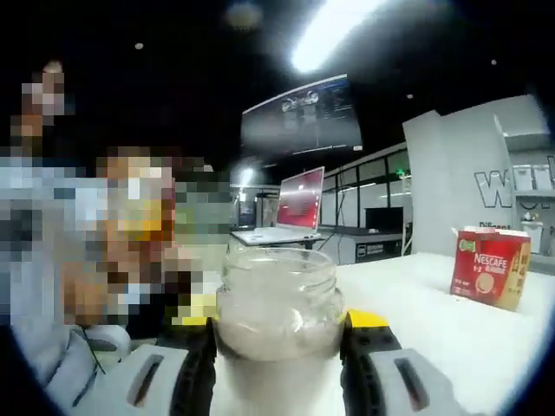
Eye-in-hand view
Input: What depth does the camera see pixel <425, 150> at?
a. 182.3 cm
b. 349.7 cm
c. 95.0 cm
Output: a.
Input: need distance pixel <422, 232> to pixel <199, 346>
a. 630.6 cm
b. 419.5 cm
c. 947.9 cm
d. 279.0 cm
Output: d.
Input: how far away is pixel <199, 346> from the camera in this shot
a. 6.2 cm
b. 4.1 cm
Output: a.
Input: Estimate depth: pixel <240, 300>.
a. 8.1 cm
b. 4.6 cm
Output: a.
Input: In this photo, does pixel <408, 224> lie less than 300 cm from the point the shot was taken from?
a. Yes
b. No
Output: a.
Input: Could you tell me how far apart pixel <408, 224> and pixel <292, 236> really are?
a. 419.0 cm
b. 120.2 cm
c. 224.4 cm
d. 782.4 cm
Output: c.
